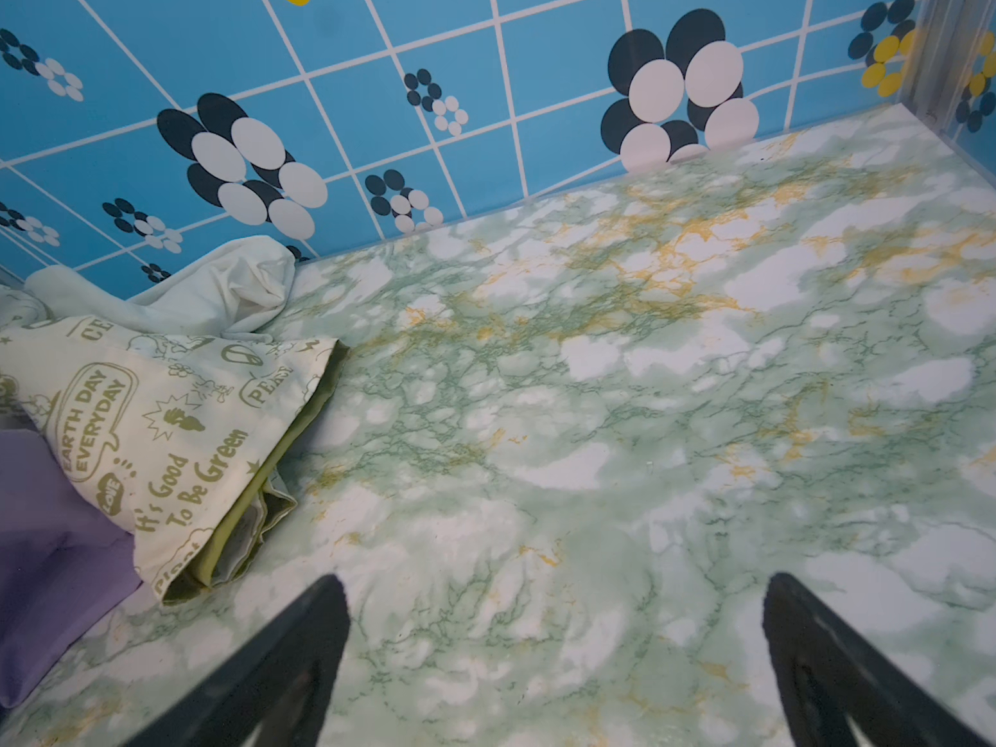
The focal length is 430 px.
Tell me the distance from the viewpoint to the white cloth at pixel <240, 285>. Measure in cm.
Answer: Depth: 46.8 cm.
